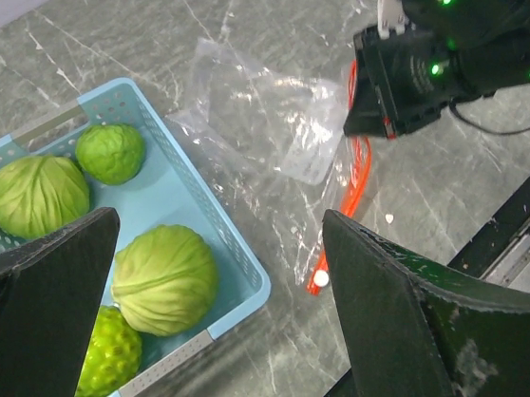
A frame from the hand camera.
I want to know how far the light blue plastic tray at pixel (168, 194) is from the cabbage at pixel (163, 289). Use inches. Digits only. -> 5.9
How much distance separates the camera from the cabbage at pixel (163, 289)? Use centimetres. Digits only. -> 31.1
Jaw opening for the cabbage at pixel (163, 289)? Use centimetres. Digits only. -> 9.1
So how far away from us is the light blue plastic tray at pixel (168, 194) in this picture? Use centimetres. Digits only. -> 44.0
